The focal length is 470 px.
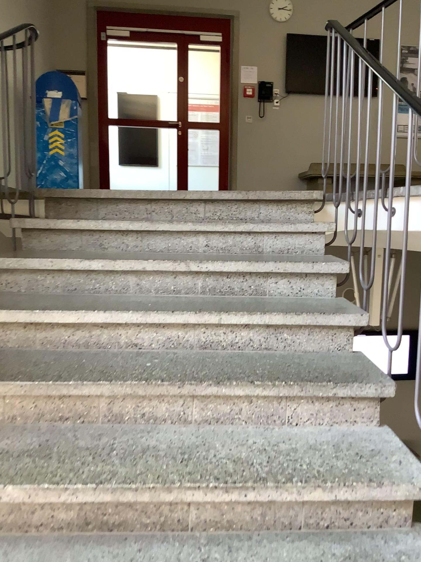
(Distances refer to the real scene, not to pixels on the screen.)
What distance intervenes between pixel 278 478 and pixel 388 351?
2.09ft

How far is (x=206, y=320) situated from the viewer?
179 cm

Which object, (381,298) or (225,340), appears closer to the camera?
(381,298)

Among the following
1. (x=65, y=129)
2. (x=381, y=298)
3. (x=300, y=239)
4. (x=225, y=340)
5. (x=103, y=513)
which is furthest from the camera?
(x=65, y=129)

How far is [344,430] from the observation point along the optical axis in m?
1.51

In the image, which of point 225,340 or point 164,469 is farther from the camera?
point 225,340

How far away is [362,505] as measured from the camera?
1.27 meters

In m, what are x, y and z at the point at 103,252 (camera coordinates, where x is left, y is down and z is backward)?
(0.53, -0.11, -2.31)

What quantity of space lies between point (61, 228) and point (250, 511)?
5.76 feet

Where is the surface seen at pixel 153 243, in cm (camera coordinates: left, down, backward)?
(28, -16, -237)

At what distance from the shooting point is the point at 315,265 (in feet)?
7.21

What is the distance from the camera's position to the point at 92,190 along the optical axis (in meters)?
2.70

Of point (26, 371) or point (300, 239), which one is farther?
point (300, 239)

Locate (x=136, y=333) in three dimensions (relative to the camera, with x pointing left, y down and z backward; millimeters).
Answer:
(295, 235, -1869)

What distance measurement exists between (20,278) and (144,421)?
99 cm

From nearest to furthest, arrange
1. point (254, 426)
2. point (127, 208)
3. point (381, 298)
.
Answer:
point (254, 426) → point (381, 298) → point (127, 208)

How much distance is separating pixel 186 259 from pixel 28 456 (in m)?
1.17

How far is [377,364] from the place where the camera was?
1.62 metres

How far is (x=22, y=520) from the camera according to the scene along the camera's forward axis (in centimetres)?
126

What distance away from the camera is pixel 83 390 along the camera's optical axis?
1.52 meters

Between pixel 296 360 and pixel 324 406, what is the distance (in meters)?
0.18

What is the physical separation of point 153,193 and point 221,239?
529mm

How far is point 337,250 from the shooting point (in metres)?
2.26
